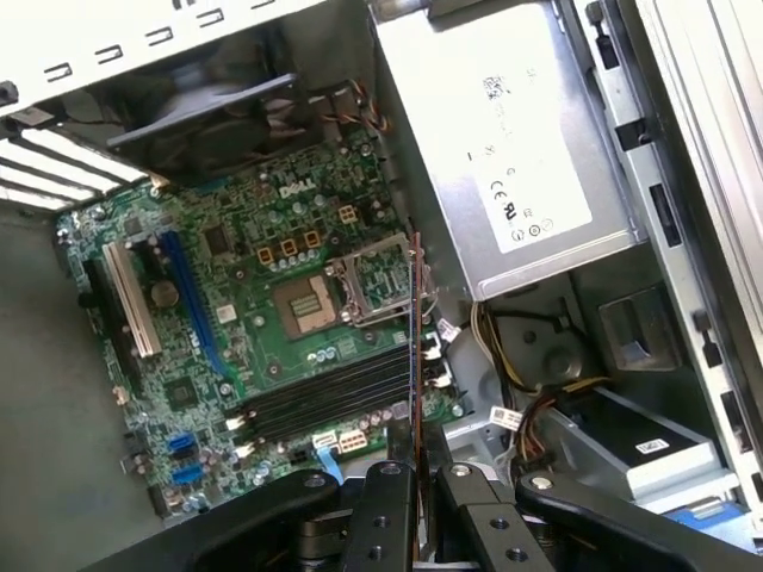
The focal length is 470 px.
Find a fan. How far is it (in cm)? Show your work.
Location: (208, 112)
Opposite edges: (109, 148), (297, 80)
Size in the image = √((297 - 109)² + (148 - 80)²) = 200 px
Real size ≈ 8.9 cm
Distance from the camera = focal length × real size / size in the image = 470 × 8.9 / 200 = 20.9 cm
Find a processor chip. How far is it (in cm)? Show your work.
Location: (303, 300)
Opposite edges: (296, 280), (314, 332)
Size in the image = √((314 - 296)² + (332 - 280)²) = 55 px
Real size ≈ 4.0 cm
Distance from the camera = focal length × real size / size in the image = 470 × 4.0 / 55 = 34.2 cm
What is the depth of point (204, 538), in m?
0.086
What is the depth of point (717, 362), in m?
0.196
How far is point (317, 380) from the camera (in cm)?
34.5
